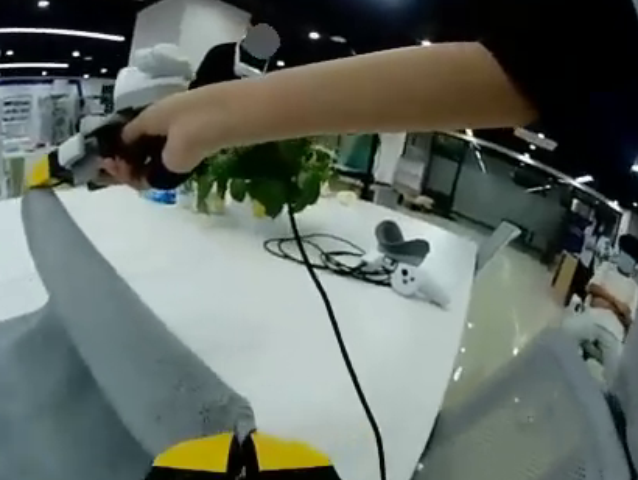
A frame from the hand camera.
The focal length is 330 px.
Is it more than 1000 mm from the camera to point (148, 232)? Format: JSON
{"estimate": false}
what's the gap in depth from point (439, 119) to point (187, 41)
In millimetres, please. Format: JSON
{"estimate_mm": 2593}
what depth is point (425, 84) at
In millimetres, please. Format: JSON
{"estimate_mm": 185}
